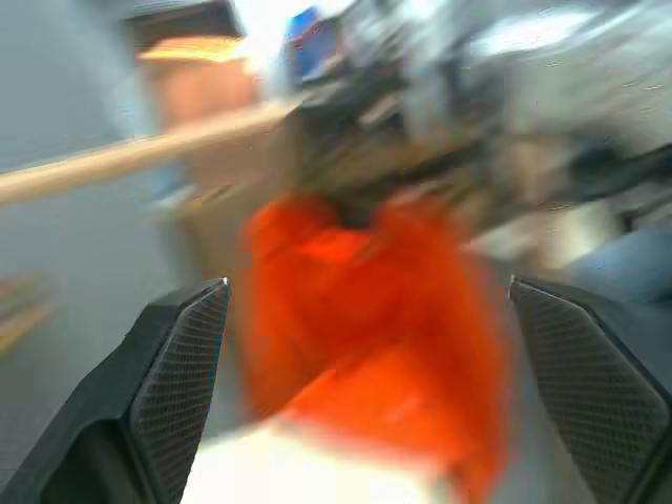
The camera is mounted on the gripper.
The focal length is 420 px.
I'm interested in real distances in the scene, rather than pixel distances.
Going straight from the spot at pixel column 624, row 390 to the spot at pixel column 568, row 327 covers 0.7in.
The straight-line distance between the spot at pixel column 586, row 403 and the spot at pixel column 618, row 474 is 0.5in.
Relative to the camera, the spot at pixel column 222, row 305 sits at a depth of 4.1in.
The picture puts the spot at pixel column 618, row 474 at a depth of 2.6in.
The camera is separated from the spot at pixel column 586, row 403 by 3.0in.
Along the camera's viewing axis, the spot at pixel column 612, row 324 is 2.8in out.
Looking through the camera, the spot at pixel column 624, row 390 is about 2.6in away.
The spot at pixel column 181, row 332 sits 3.0in from the camera.
